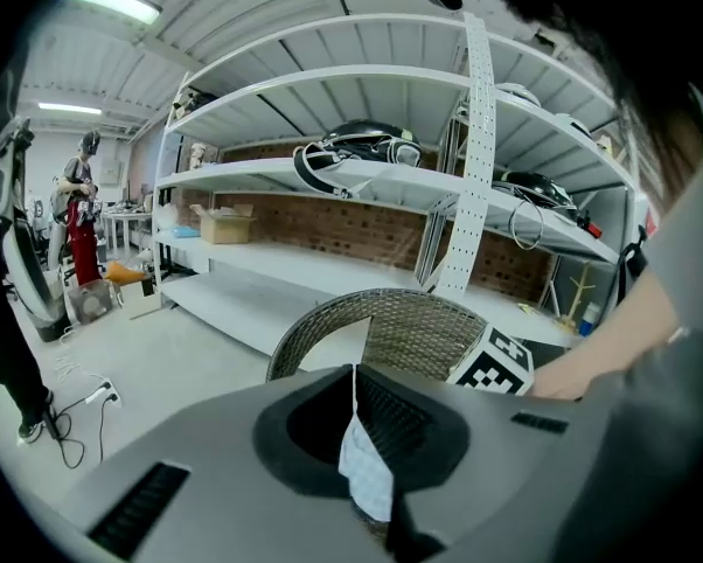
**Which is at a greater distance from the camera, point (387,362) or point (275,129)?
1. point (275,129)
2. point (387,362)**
1.

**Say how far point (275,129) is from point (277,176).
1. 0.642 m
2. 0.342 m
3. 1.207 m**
1.

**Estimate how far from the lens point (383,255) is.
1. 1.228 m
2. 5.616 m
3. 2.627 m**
1.

